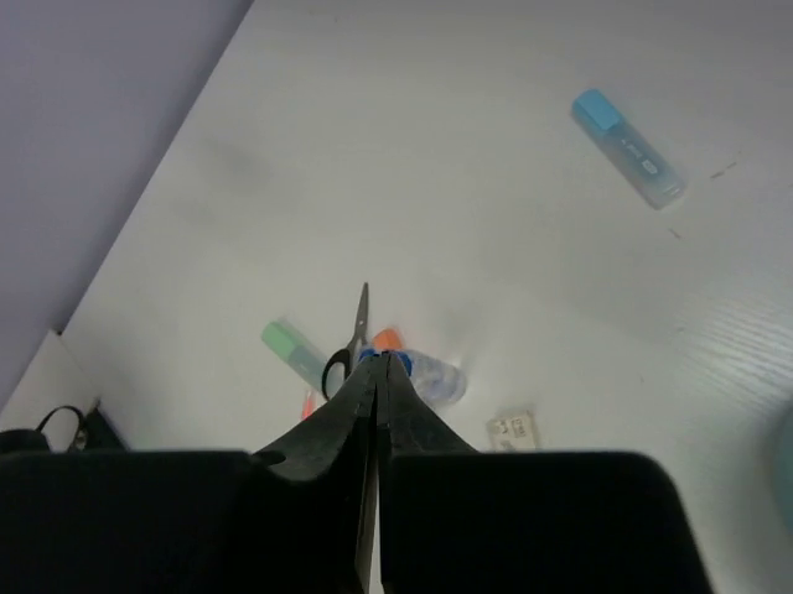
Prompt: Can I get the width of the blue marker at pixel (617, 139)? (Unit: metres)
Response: Approx. 0.028 metres

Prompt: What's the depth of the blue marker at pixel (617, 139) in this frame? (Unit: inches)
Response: Approx. 15.0 inches

